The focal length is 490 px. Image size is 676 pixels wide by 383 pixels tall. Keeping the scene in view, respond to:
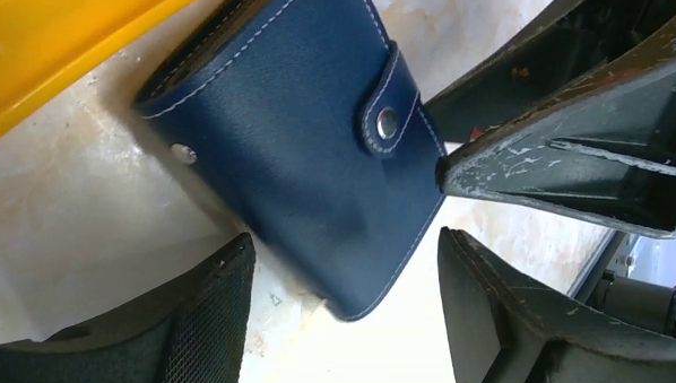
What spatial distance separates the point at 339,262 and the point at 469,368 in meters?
0.054

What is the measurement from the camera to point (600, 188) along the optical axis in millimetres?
163

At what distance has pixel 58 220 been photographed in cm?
11.4

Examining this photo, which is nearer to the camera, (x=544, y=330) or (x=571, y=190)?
(x=544, y=330)

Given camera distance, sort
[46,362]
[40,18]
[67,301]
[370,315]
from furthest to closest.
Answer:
[370,315]
[67,301]
[40,18]
[46,362]

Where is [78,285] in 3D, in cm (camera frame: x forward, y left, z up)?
(11.9, 6.2, -2.3)

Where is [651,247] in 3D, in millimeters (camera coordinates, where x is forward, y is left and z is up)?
(643, -423, -76)

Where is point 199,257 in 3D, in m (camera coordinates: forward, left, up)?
(0.143, 0.040, -0.019)

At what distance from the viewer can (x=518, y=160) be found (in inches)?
6.05

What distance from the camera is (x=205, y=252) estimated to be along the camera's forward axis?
144 millimetres

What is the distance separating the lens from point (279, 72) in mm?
127

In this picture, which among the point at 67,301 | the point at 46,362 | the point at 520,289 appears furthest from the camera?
the point at 67,301

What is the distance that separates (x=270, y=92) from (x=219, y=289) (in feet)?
0.169

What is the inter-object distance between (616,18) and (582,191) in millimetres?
61

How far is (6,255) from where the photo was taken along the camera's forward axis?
107 mm

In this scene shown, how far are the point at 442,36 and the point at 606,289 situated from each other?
33.3 centimetres

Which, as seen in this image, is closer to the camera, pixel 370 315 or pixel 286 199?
pixel 286 199

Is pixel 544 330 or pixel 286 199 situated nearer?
pixel 544 330

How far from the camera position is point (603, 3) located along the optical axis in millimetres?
161

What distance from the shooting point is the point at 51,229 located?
113mm

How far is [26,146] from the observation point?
0.350 ft

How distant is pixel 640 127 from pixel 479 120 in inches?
2.11
